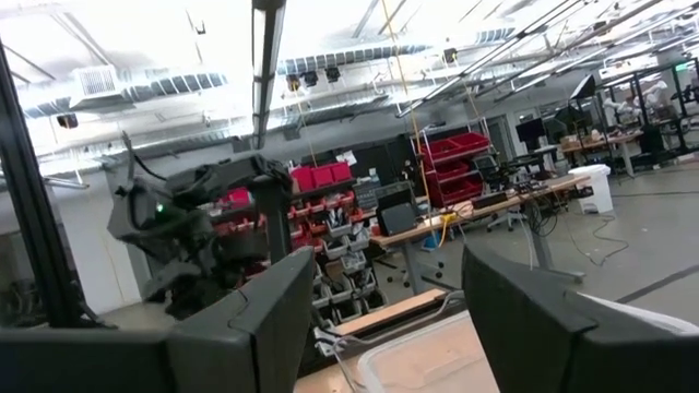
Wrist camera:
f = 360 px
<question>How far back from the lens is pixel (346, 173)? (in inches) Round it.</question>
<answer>Maybe 96 in.</answer>
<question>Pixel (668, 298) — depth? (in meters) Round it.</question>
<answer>Pixel (668, 298) sits about 2.18 m away.</answer>
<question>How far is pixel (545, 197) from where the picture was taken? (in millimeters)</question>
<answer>The depth is 2847 mm.</answer>
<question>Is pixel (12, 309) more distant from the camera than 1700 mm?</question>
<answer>Yes</answer>
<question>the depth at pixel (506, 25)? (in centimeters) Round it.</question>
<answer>That's 453 cm.</answer>
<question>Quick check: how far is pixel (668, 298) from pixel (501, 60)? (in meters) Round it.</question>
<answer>They're about 3.94 m apart.</answer>
